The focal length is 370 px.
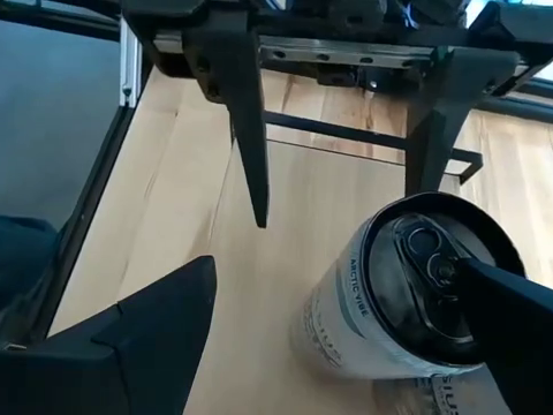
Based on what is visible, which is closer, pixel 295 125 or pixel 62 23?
pixel 295 125

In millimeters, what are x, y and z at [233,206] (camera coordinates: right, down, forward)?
(-32, 0, 286)

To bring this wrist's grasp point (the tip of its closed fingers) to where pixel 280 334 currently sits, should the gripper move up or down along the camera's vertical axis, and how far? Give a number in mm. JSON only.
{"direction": "down", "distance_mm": 66}

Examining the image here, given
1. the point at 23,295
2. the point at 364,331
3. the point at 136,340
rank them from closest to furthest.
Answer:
1. the point at 136,340
2. the point at 364,331
3. the point at 23,295

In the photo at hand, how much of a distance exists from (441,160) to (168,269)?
1.073ft

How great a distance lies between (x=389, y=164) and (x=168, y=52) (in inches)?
8.08

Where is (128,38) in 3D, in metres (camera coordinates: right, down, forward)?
(-0.180, -0.207, 0.472)

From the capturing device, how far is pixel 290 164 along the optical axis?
305 mm

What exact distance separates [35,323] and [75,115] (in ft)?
4.354

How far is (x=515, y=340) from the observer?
0.252 feet

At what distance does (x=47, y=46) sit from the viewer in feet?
5.347

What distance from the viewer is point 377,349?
0.115 metres

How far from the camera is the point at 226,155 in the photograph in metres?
0.476

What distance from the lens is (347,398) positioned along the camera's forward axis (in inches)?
9.17

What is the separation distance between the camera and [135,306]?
0.076 metres

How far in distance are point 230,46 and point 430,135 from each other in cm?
8.8

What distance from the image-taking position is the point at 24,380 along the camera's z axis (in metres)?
0.045

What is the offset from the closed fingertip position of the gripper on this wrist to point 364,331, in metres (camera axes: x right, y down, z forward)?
(0.007, 0.021, 0.009)

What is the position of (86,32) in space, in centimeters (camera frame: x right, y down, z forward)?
(-26.3, -24.3, 54.1)

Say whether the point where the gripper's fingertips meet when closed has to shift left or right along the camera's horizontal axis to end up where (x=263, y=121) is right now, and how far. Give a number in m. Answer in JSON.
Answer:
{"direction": "left", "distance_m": 0.026}

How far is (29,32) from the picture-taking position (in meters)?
1.657

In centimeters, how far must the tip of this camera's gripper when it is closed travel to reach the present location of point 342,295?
2.5

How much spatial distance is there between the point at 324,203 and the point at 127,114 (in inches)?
12.74

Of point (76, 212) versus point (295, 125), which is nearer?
point (295, 125)

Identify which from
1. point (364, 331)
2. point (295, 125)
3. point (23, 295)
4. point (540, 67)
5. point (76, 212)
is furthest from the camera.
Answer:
point (76, 212)

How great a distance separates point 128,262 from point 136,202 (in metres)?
0.071

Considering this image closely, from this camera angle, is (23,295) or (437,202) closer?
(437,202)
